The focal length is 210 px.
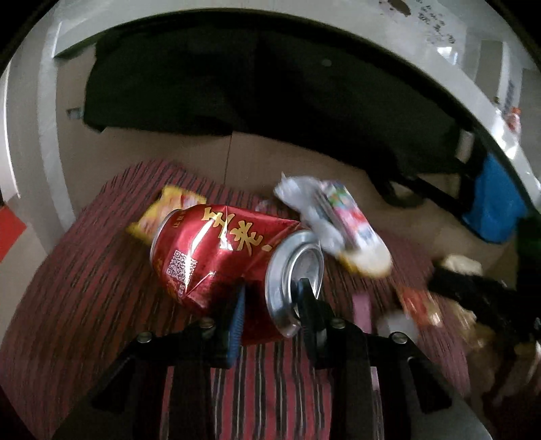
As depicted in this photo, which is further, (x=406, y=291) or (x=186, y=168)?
(x=186, y=168)

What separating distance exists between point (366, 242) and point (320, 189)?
99 mm

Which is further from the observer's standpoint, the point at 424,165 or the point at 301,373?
the point at 424,165

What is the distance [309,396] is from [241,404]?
0.171 ft

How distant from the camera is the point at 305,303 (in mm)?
88

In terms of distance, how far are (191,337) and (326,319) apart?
5.3 centimetres

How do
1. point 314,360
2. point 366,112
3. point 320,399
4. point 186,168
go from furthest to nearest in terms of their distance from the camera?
point 186,168, point 366,112, point 320,399, point 314,360

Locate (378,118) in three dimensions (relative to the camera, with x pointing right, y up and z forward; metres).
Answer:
(0.138, 0.141, 0.214)

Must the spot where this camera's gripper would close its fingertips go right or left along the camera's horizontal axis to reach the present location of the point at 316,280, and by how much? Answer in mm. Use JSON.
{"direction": "right", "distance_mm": 29}

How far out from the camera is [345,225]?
0.834 ft

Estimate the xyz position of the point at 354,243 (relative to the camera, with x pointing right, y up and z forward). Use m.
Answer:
(0.106, -0.018, 0.249)

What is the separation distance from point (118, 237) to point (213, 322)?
0.616 feet

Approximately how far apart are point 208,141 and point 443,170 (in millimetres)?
392

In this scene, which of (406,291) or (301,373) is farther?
(406,291)

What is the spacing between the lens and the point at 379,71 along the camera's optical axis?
0.187 meters

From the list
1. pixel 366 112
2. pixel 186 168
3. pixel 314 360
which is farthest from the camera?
pixel 186 168

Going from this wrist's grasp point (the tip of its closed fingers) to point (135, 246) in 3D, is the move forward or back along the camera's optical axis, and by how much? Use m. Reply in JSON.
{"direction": "forward", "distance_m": 0.057}

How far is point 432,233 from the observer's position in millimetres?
341

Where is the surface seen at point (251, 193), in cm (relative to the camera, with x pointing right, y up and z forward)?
(-3.1, 5.6, 32.3)

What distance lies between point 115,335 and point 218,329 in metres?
0.123

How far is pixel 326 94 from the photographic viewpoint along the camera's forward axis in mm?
210

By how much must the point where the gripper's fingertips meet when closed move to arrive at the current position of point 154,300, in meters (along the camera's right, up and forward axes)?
(-0.101, -0.027, 0.022)

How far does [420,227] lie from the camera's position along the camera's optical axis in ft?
1.110

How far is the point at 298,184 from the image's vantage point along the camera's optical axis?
300 mm

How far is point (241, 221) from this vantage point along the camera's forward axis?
4.95 inches

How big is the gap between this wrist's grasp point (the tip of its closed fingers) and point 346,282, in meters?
0.133

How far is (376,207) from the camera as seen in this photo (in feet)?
1.071
